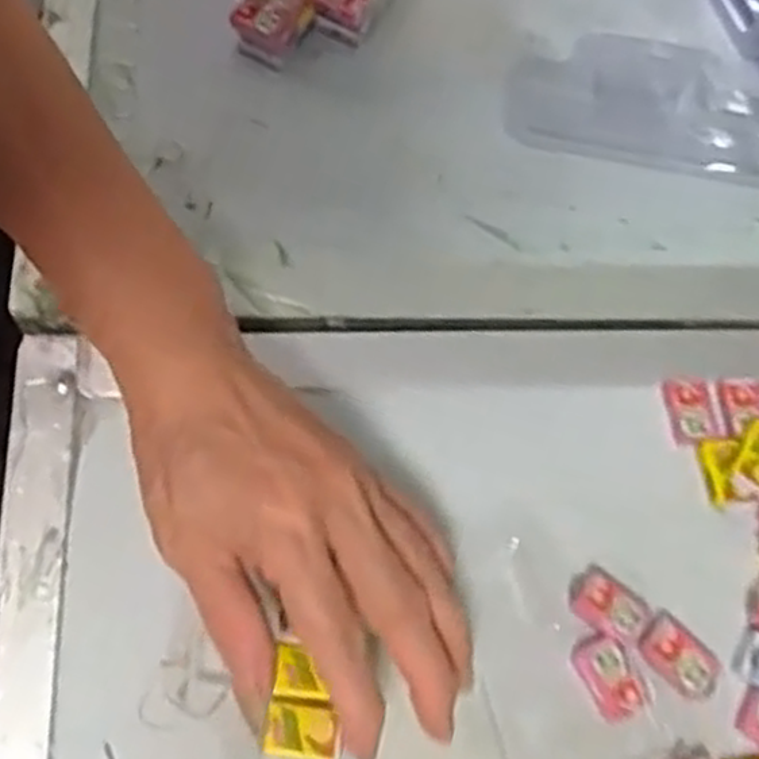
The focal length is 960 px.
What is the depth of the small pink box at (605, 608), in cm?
35.4
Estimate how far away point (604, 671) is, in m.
0.34
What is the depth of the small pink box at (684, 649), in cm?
34.8
